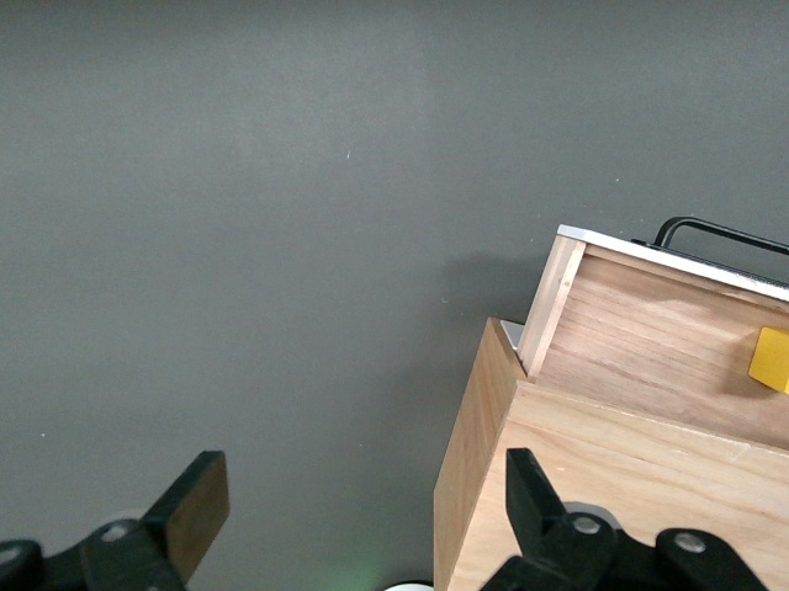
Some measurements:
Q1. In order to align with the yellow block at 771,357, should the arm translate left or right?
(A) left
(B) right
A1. B

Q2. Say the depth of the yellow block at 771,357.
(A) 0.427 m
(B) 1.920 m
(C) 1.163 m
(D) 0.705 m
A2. A

